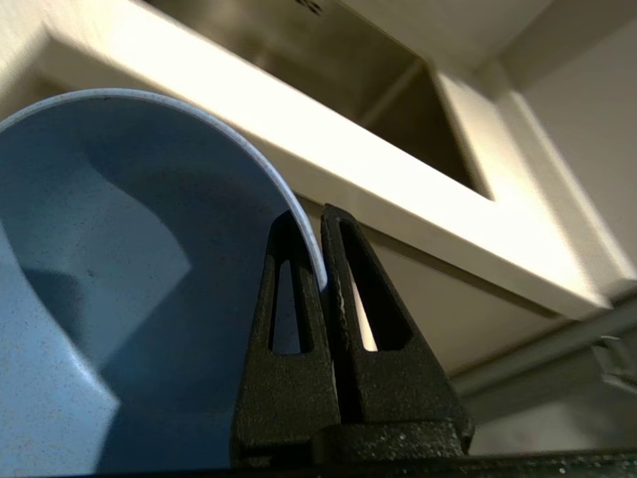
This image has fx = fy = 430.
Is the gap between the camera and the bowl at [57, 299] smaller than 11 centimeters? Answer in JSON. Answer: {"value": false}
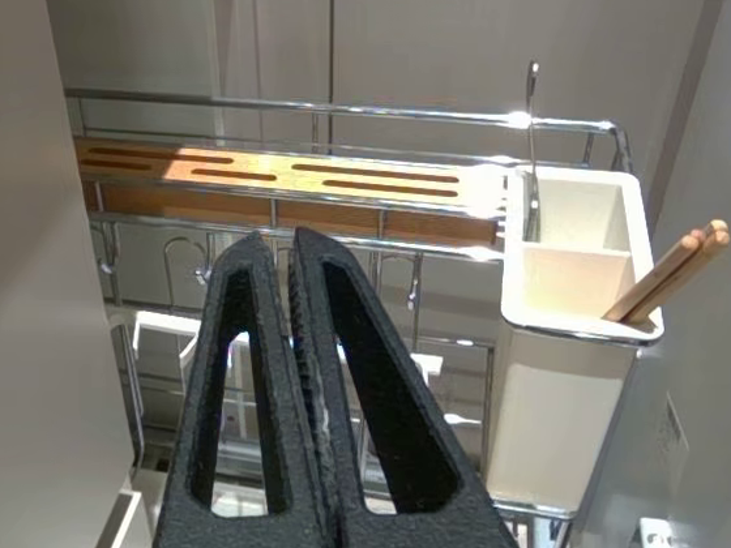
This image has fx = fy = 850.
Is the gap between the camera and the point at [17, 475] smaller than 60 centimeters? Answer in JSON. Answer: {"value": true}
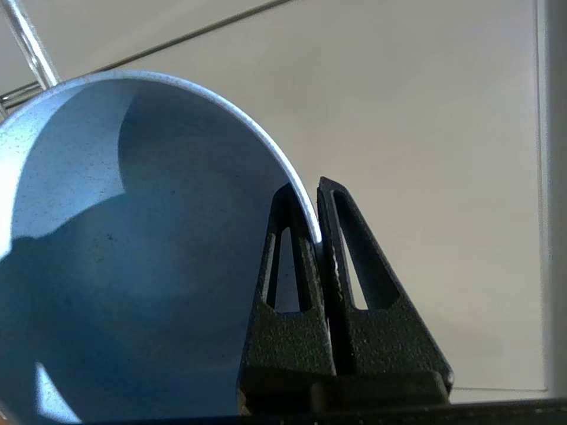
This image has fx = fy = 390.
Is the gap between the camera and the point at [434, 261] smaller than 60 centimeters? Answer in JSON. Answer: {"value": true}
